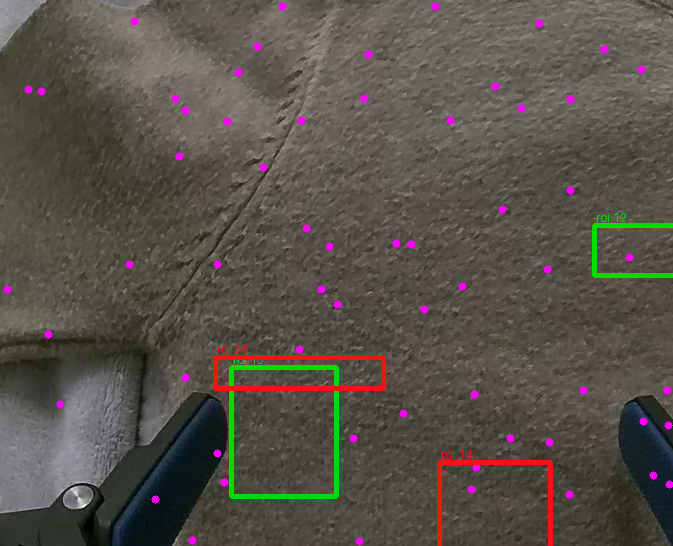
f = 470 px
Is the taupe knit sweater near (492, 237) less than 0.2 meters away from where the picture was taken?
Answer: Yes
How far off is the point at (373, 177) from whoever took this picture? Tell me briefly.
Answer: About 0.121 meters from the camera.
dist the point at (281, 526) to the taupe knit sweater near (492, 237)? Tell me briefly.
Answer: Just about 0.097 meters.
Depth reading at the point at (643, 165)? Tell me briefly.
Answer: 0.102 meters.
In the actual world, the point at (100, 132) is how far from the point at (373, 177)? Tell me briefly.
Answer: 0.084 meters or so.
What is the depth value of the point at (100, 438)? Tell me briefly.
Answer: Roughly 0.128 meters.
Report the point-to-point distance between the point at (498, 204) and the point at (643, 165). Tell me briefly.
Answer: Somewhere around 0.042 meters.
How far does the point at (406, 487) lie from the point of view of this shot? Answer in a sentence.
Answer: The point at (406, 487) sits about 0.110 meters away.
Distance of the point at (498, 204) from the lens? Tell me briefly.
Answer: Approximately 0.111 meters.
